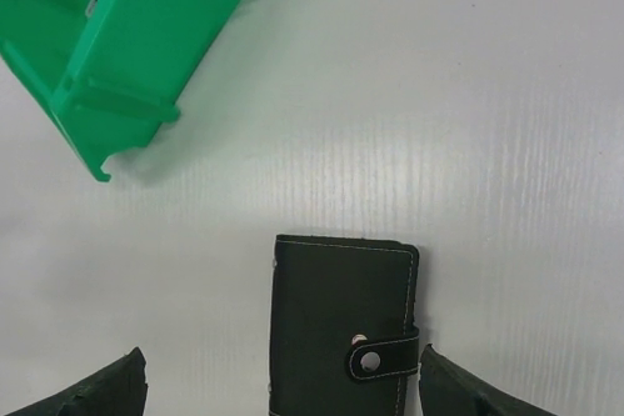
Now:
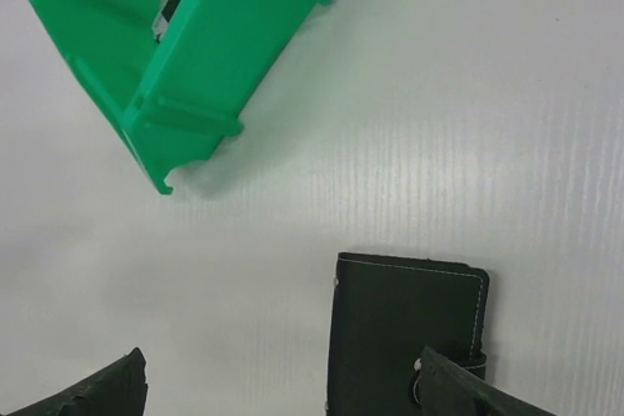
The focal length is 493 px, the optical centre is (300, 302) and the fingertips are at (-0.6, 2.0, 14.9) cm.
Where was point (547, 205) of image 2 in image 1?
[470, 182]
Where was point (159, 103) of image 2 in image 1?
[89, 84]
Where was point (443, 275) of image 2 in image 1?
[376, 252]
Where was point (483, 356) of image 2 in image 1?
[415, 329]
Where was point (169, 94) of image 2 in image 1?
[100, 75]
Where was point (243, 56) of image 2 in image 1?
[176, 40]
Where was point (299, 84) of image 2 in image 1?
[234, 70]
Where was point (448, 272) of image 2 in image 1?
[380, 249]
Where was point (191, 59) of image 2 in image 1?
[120, 39]
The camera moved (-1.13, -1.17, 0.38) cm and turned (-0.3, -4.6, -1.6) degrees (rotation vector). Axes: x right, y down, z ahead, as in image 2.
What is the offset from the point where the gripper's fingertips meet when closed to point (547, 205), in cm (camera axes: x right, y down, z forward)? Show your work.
In image 1: (470, 182)
Lens distortion: small
Without the rotation = (470, 182) rotated by (0.3, 4.6, 1.6) degrees = (519, 181)
Parallax in x = 519 - 547 = -28 px
Pixels from centre = 519 - 300 = 219 px
Depth = (focal length · move right - pixels from centre · move ahead) / parallax = (493 · (-1.13) - 219 · 0.38) / (-28) = (-557.09 - 83.22) / (-28) = -640.31 / (-28) = 22.9 cm
Right of the camera ≈ 11.6 cm
Down from the camera ≈ -4.6 cm
From the fingertips = (right, down, depth) - fingertips = (11.6, -4.6, 22.9) - (-0.6, 2.0, 14.9) = (12.2, -6.6, 8.0) cm
Would the fingertips close on that exact spot? no
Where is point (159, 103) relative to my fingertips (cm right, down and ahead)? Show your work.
In image 1: (89, 84)
Lens distortion: small
Without the rotation = (89, 84) rotated by (0.3, 4.6, 1.6) degrees = (140, 82)
Parallax in y = 82 - 103 = -21 px
Pixels from centre = 82 - 302 = -220 px
Depth = (focal length · move down - pixels from centre · move ahead) / parallax = (493 · (-1.17) - (-220) · 0.38) / (-21) = (-576.81 - (-83.6)) / (-21) = -493.21 / (-21) = 23.5 cm
Right of the camera = (x - centre x) · depth / focal length = (159 - 300) · 23.5 / 493 = -6.7 cm
Down from the camera = (y - centre y) · depth / focal length = (103 - 302) · 23.5 / 493 = -9.5 cm
From the fingertips = (right, down, depth) - fingertips = (-6.7, -9.5, 23.5) - (-0.6, 2.0, 14.9) = (-6.1, -11.5, 8.6) cm
Would the fingertips close on that exact spot? no
